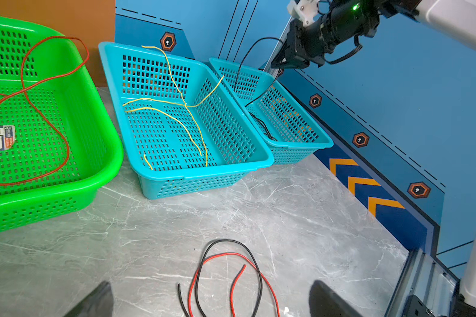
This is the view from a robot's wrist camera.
How far laterally do the gripper fingers have to travel to be aligned with the teal basket @ (x=156, y=138)? Roughly is fine.

126 mm left.

How far is the teal basket @ (x=156, y=138) beyond where the jaws currently end, along the gripper axis? Roughly is fine.

373 mm.

